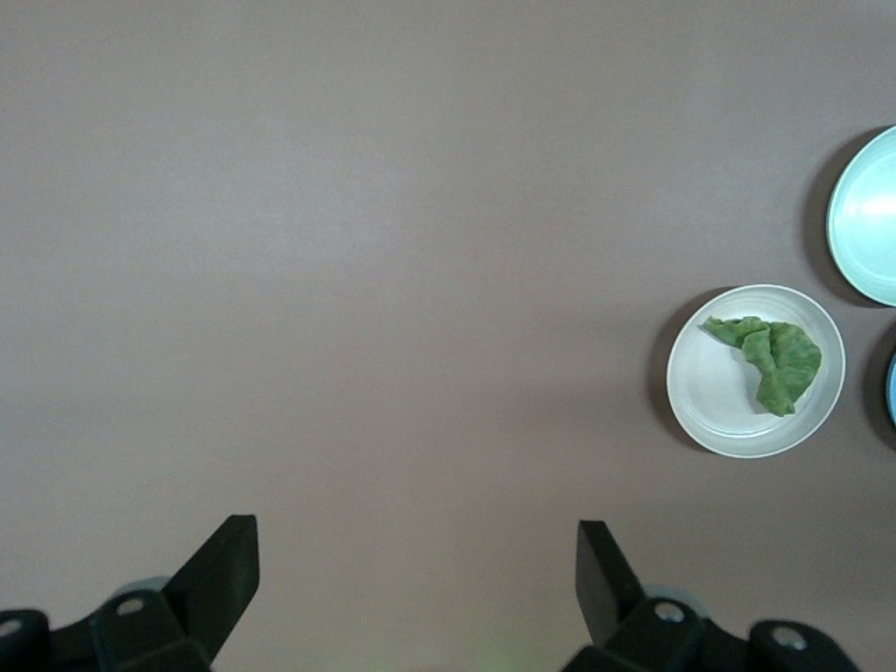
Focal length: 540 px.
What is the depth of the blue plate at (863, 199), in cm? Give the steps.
True size ≈ 15.0 cm
Opposite edges: (861, 150), (861, 291)
Apparent size = 291 - 150 = 141 px
Depth = focal length × true size / apparent size = 540 × 15.0 / 141 = 57.4 cm
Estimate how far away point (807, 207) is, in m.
0.596
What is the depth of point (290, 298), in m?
0.620
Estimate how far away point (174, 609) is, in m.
0.113
